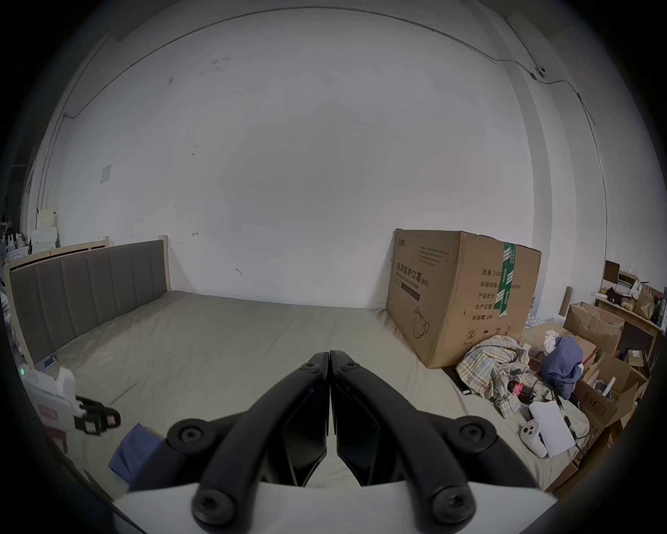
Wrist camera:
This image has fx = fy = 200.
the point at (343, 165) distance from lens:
1039 millimeters
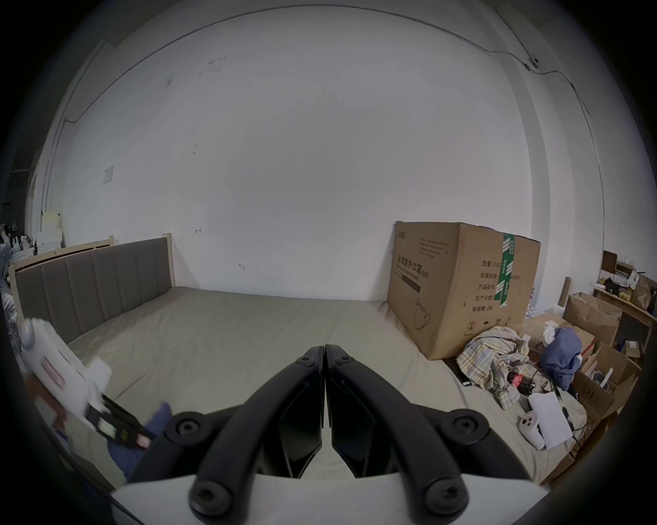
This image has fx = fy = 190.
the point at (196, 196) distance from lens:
1052 millimeters
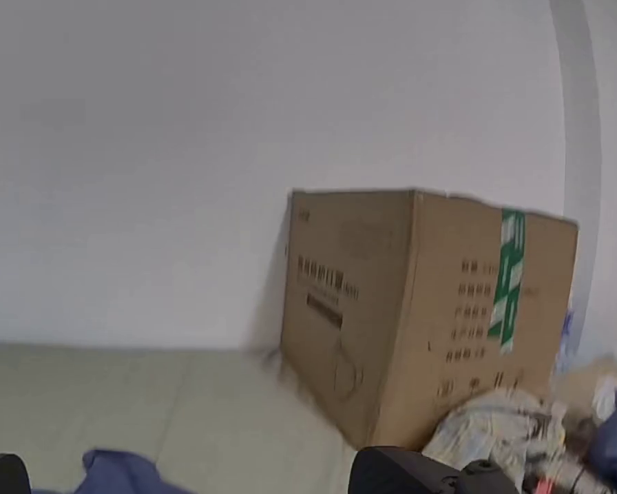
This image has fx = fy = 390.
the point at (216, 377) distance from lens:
959 millimeters
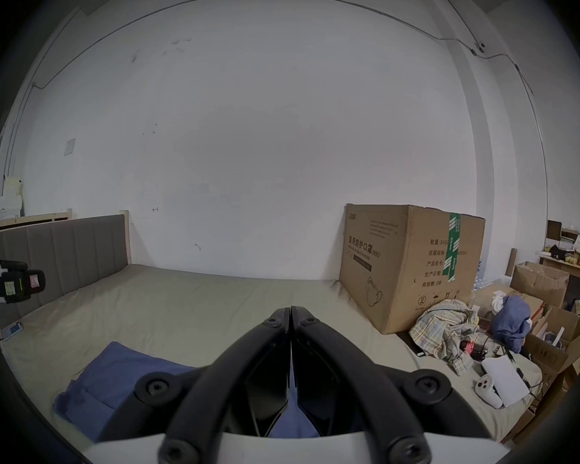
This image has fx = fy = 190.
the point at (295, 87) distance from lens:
1019 millimeters
